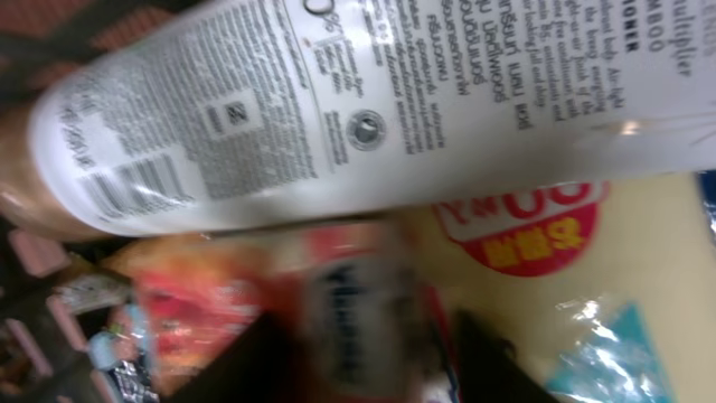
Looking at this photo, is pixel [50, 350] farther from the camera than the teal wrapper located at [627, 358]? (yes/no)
Yes

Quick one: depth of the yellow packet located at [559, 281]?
8.0 cm

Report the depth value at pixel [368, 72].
7.2 cm

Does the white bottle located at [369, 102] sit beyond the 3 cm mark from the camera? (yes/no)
Yes

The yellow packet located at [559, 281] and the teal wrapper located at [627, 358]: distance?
2.3 cm

